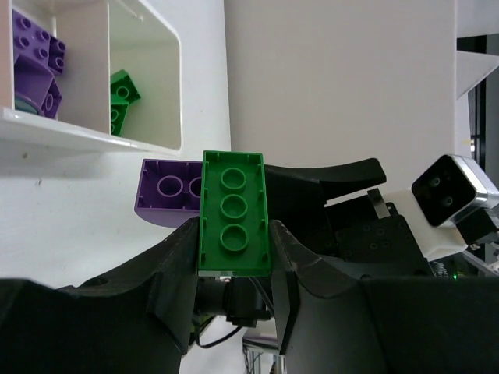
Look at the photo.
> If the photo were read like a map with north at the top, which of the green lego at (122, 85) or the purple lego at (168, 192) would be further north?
the green lego
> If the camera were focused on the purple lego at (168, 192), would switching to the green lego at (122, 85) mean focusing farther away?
yes
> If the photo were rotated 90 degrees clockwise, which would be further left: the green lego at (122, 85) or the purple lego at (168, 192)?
the purple lego
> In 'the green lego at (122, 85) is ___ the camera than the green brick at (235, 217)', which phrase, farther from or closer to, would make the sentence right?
farther from
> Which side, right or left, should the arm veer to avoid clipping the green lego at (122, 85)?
right
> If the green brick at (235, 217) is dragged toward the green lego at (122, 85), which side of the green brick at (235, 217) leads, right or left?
left
